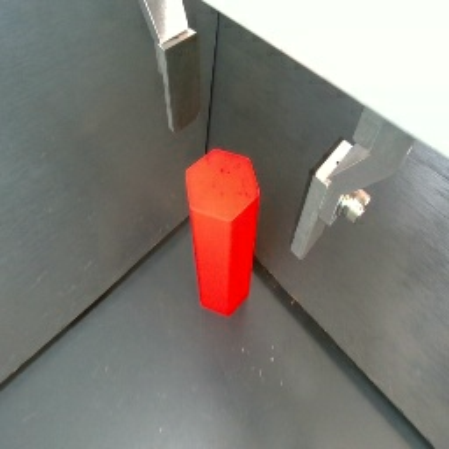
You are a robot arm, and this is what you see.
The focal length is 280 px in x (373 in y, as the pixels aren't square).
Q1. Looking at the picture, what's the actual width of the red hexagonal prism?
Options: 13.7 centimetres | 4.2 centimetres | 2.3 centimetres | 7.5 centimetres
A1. 4.2 centimetres

